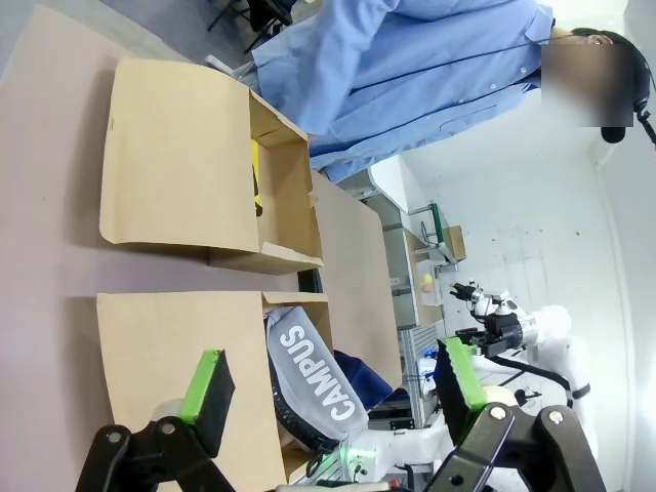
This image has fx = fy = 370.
closer to camera: point (x=226, y=388) or point (x=96, y=264)? Tell me briefly. Answer: Comparing how far point (x=226, y=388) and point (x=96, y=264) are from the camera, the nearer is point (x=226, y=388).
Pick the nearer of point (x=48, y=353) and point (x=502, y=283). Tell me briefly. Answer: Between point (x=502, y=283) and point (x=48, y=353), the nearer to the camera turns out to be point (x=48, y=353).
I'm trying to tell which is farther from the camera, point (x=398, y=95) or point (x=224, y=322). Tell me briefly. Answer: Of point (x=398, y=95) and point (x=224, y=322), the one farther from the camera is point (x=398, y=95).
What depth does the camera see point (x=643, y=200) at? (Unit: m) A rough figure will do. Tell me briefly. Answer: The distance between the lens and point (x=643, y=200) is 2.69 m.
Any idea how far point (x=643, y=200) is from point (x=398, y=95)? (Unit: m) A rough figure will do. Tell me briefly. Answer: Measured in 3D, the distance from point (x=643, y=200) to point (x=398, y=95) is 3.55 m.
